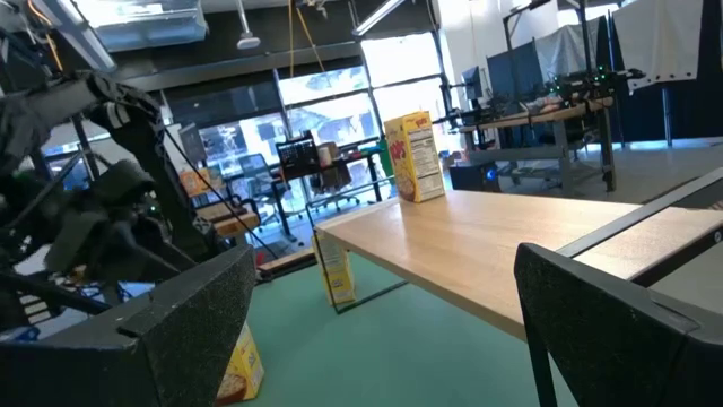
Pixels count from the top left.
What's the distance from my viewpoint to point 417,65 (centimetres)? 509 cm.
Quick one: depth of point 292,26 (centimetres)? 478 cm.
What is the distance between the camera and point 623,52 (centimetres)? 496 cm.
